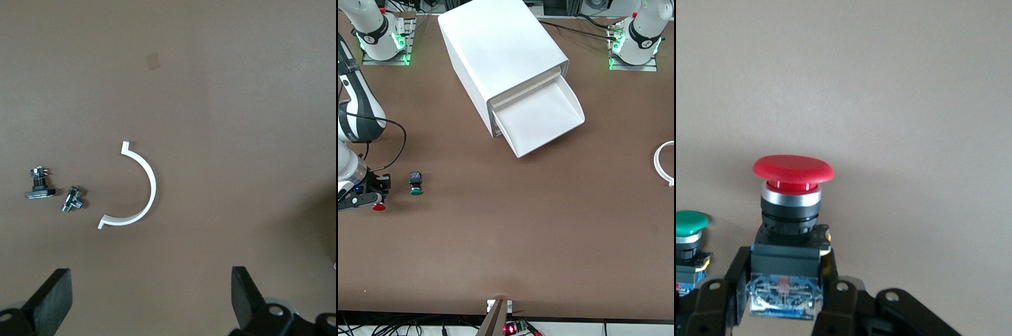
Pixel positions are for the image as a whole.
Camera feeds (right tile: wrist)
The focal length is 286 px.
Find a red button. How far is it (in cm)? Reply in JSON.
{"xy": [792, 170], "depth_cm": 13.6}
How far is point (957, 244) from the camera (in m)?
0.26
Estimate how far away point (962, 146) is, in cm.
25.6
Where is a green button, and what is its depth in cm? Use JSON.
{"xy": [683, 222], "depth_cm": 23.6}
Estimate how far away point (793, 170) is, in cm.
13.6
